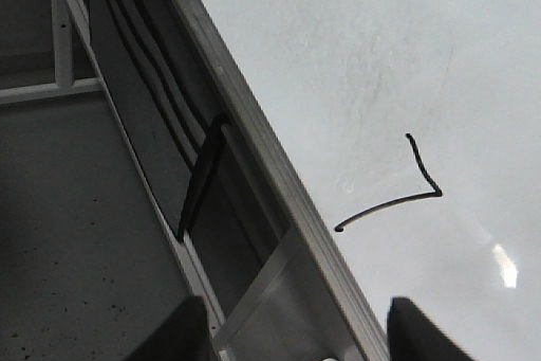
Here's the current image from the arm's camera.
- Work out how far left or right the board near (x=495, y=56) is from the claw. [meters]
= right by 0.118
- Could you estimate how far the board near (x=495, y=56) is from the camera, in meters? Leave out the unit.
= 0.321
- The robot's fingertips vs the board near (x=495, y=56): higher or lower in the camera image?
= lower
